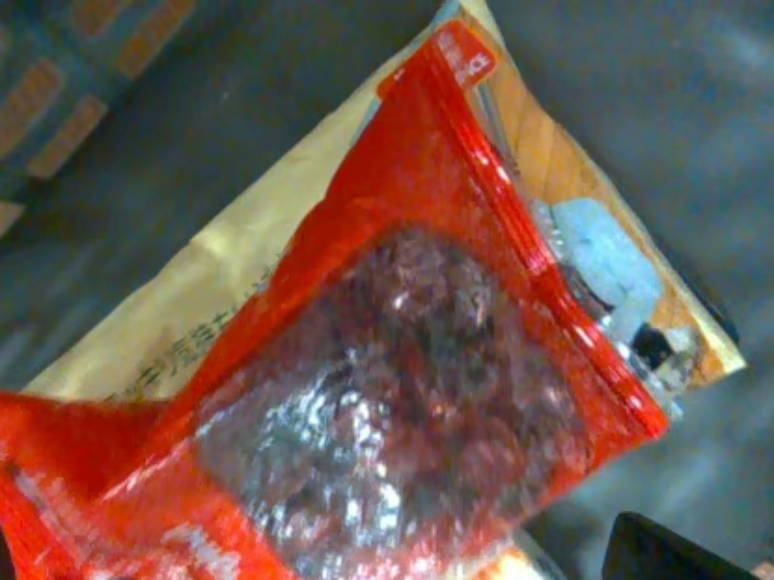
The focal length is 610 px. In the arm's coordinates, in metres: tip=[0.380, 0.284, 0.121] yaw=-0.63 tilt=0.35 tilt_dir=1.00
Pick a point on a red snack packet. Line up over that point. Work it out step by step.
Red snack packet: at (413, 394)
Going straight down, the gripper lands at: (311, 479)
Gap right in the image: about 0.021 m
Gap up in the image: about 0.019 m
Image right, in the arm's axes = (cos(yaw), sin(yaw)) = (cos(-0.63), sin(-0.63)) = (0.808, -0.589)
Image up, in the arm's axes = (-sin(yaw), cos(yaw)) = (0.589, 0.808)
Move = gap right * image right + gap up * image up = 0.021 * (0.808, -0.589) + 0.019 * (0.589, 0.808) = (0.028, 0.003) m
New position = tip + move = (0.380, 0.284) + (0.028, 0.003) = (0.408, 0.287) m
Distance to move = sqrt(0.028^2 + 0.003^2) = 0.028 m
Lined up to begin with (within 0.02 m)? 0.028 >= 0.02, so no
